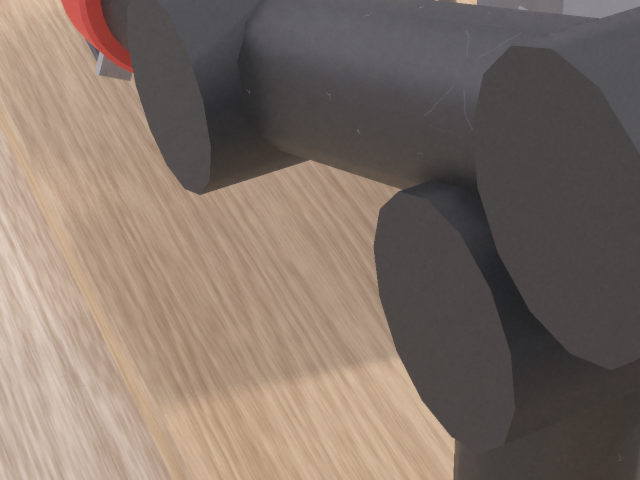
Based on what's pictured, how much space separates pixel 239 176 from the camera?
1.907ft

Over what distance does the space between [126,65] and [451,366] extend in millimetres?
310

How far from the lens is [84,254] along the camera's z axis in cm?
80.1

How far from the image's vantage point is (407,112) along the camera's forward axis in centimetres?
45.0

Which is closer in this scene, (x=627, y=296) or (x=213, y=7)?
(x=627, y=296)

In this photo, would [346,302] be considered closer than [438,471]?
No

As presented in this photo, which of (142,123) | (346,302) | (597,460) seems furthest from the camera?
(142,123)

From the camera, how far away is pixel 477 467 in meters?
0.49

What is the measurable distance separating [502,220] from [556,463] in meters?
0.11

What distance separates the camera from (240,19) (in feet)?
1.83

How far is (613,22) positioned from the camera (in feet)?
1.19

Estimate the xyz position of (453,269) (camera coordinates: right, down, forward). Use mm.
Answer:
(37, 8, 432)

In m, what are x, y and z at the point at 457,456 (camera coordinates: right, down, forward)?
(0.045, 0.072, 0.511)

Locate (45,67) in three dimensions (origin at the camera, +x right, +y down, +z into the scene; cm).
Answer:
(-16.8, -10.6, 94.7)

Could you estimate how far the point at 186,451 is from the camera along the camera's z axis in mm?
688

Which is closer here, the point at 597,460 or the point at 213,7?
the point at 597,460

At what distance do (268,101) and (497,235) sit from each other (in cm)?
15.5

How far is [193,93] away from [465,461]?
164 millimetres

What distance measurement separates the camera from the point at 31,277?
2055 mm

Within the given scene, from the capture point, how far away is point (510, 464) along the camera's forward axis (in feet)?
1.57

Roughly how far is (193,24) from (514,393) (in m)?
0.20

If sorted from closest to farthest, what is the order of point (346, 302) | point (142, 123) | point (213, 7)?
point (213, 7) → point (346, 302) → point (142, 123)

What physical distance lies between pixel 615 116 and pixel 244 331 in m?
0.43
